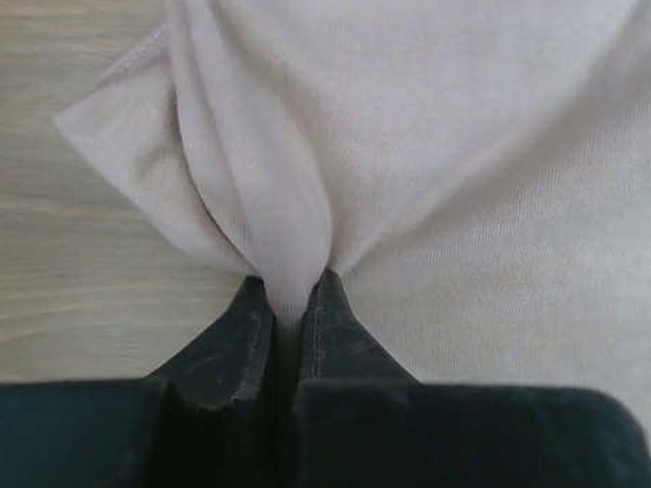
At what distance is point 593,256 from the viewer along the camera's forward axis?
6.06 inches

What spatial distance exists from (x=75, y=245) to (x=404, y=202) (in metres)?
0.10

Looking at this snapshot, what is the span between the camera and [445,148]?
147 millimetres

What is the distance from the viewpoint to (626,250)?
0.503 feet

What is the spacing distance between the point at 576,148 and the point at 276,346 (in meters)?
0.10

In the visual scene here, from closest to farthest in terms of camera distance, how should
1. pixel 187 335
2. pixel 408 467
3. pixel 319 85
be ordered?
pixel 408 467 < pixel 319 85 < pixel 187 335

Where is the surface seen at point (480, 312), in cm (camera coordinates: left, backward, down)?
(-4.5, -15.8, 2.0)

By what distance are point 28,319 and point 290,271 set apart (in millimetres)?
86

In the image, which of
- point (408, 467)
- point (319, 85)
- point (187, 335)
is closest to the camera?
point (408, 467)

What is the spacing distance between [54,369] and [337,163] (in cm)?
10.9

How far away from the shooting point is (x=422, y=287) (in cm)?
15.6

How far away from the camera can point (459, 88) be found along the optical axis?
143 mm

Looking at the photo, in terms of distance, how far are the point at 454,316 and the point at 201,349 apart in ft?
0.29

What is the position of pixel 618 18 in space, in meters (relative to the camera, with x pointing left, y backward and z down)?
(-0.077, -0.141, -0.059)

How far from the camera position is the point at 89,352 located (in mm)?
168

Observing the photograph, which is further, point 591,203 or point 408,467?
point 591,203

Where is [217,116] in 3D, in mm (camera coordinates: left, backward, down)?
(28, -140, -33)

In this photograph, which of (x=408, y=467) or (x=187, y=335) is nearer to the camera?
(x=408, y=467)

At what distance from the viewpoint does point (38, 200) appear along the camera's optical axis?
156 mm

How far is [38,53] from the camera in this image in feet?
0.48

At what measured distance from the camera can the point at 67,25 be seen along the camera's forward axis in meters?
0.14

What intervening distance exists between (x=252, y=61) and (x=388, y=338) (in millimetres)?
86
